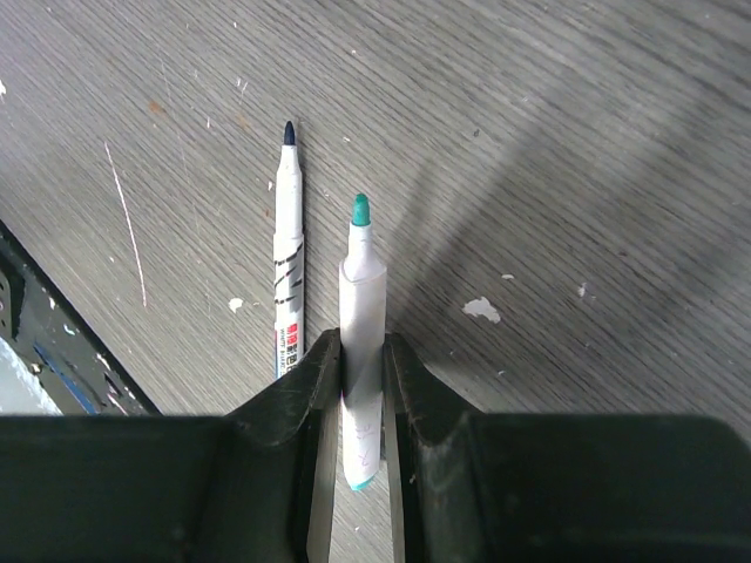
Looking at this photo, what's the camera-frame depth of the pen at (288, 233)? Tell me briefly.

15.2 cm from the camera.

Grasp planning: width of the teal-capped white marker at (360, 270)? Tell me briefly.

Probably around 1.2 cm.

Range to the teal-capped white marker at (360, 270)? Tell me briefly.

That's 11.7 cm.

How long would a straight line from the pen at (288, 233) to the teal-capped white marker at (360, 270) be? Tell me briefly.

4.4 cm

